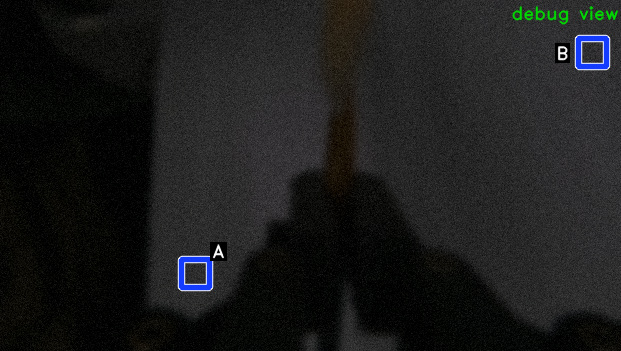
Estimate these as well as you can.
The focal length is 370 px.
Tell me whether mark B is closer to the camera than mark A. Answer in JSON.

{"value": false}

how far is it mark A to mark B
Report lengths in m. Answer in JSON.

{"value_m": 0.303}

